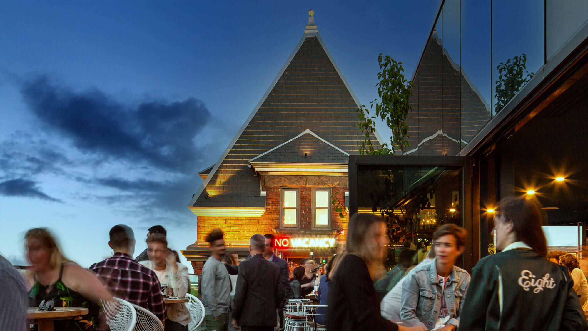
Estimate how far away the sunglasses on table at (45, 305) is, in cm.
352.3
